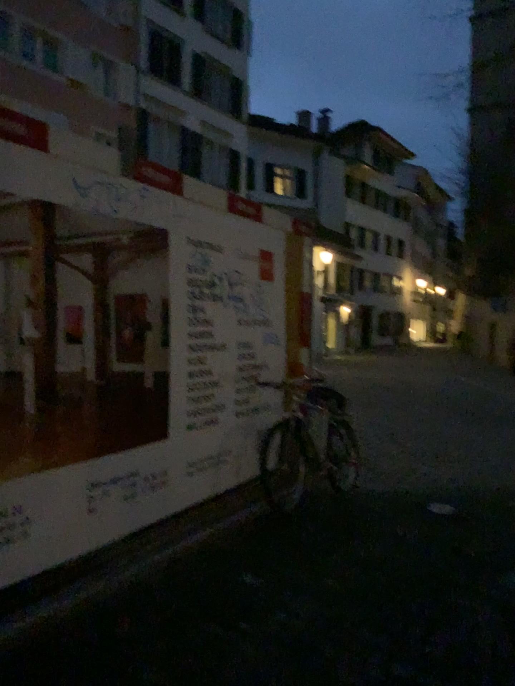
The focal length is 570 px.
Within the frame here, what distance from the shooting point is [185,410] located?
12.1ft

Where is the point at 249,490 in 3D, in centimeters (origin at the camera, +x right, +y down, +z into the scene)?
(-5, 119, 437)

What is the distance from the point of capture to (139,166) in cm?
337

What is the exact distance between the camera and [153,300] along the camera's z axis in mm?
3350

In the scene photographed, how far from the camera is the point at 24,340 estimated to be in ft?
8.42

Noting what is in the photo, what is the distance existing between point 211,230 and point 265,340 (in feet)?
3.42

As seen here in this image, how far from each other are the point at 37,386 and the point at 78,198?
0.96 metres

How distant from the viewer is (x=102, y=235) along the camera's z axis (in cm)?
306

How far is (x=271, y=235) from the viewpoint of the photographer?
14.7ft

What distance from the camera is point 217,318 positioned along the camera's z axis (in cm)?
398

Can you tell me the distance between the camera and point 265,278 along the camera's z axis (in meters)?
4.45

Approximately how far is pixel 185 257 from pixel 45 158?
3.76 ft

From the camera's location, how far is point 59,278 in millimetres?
2785

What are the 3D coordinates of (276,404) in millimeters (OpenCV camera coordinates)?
(162, 564, 4633)

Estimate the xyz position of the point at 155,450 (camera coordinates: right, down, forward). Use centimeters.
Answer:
(-60, 68, 338)

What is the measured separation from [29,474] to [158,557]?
37.3 inches
